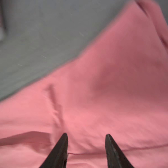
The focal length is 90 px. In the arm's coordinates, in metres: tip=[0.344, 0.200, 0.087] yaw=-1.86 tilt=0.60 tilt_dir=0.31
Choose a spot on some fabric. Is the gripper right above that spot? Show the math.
Fabric: at (118, 87)
Spot straight below the gripper: (100, 117)
Offset right in the image ~ 0.028 m
Offset up in the image ~ 0.047 m
Image right, in the arm's axes = (cos(yaw), sin(yaw)) = (cos(-1.86), sin(-1.86)) = (-0.285, -0.958)
Image up, in the arm's axes = (-sin(yaw), cos(yaw)) = (0.958, -0.285)
Move = offset right * image right + offset up * image up = 0.028 * (-0.285, -0.958) + 0.047 * (0.958, -0.285) = (0.037, -0.040) m
New position = tip + move = (0.344, 0.200) + (0.037, -0.040) = (0.381, 0.160) m
Length of the move = sqrt(0.037**2 + (-0.040)**2) = 0.054 m
Lined up (within 0.02 m)? 0.054 >= 0.02, so no
